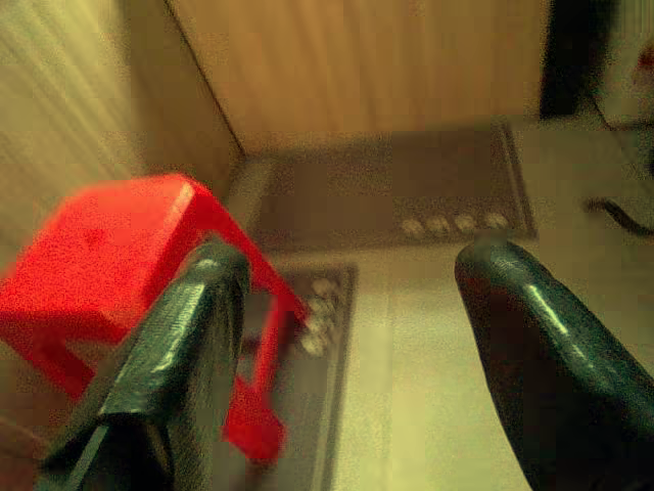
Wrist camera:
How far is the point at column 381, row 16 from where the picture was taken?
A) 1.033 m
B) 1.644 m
A
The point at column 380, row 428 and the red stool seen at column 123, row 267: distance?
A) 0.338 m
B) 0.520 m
B
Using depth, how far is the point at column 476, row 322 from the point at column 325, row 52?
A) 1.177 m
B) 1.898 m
A
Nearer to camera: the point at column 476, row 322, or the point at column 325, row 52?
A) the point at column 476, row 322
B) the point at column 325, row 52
A
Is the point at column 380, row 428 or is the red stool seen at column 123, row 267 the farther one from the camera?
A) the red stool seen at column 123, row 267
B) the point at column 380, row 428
B
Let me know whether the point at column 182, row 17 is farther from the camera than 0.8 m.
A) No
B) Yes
B
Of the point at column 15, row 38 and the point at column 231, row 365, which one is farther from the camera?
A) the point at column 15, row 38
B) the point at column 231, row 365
A
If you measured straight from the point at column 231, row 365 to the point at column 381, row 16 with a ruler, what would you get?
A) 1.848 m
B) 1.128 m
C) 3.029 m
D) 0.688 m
B
